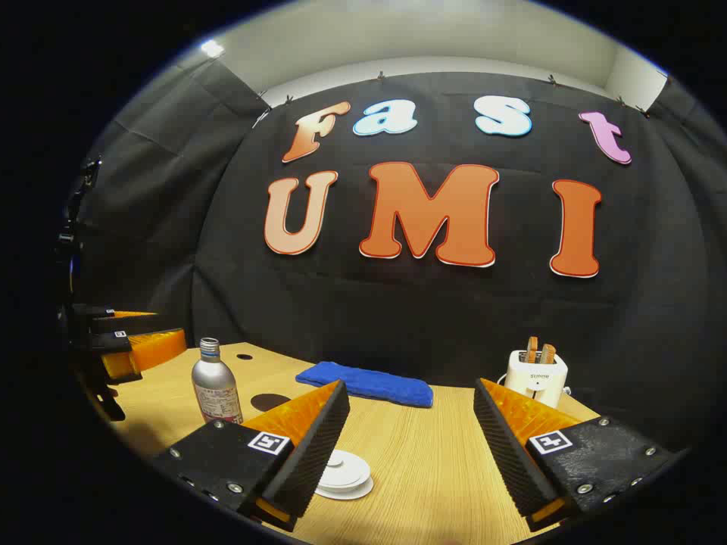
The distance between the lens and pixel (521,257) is 507 mm.
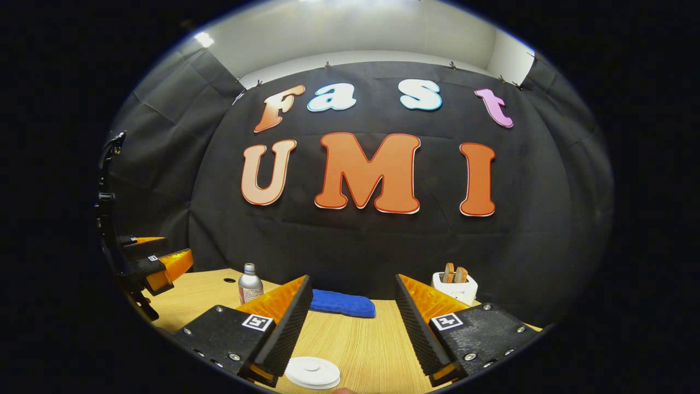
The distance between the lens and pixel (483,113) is 506 mm.
